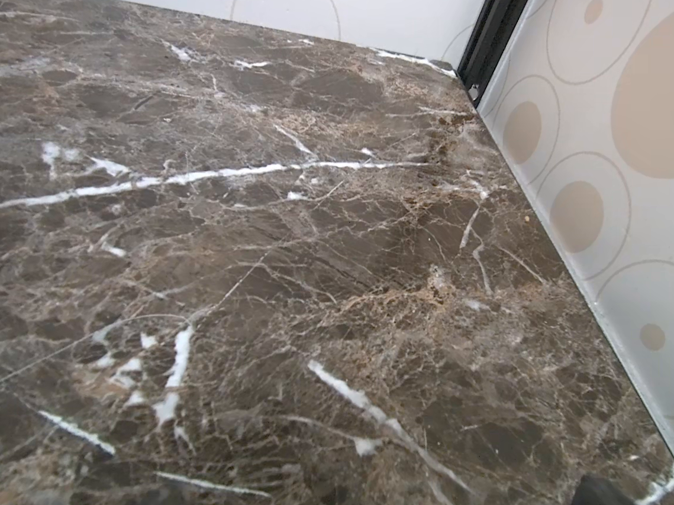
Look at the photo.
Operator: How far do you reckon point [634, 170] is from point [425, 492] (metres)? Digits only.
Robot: 0.267
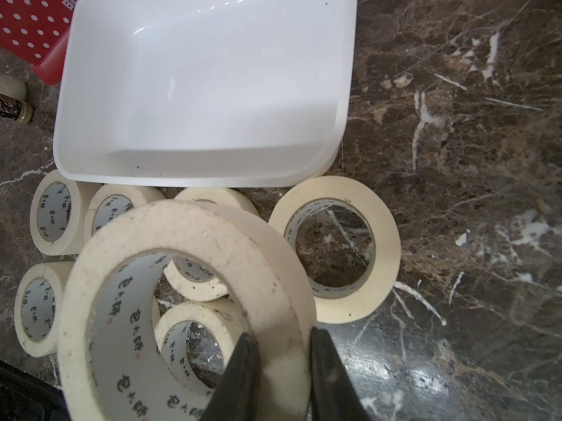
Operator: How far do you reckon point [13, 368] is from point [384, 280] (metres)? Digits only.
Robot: 0.607
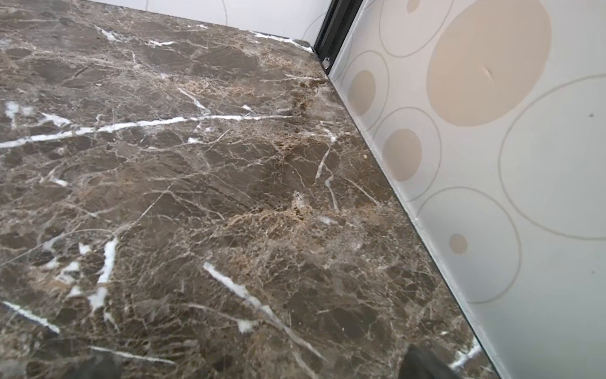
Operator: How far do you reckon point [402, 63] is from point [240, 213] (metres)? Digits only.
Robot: 0.274
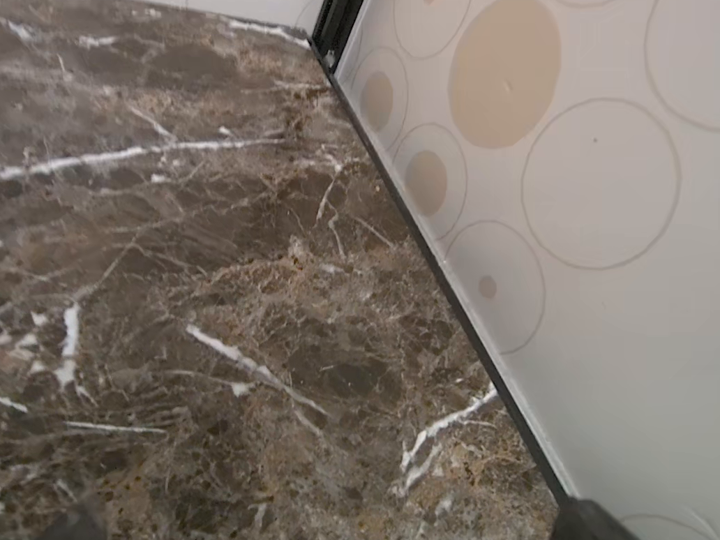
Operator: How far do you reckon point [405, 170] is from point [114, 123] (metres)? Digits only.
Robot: 0.265
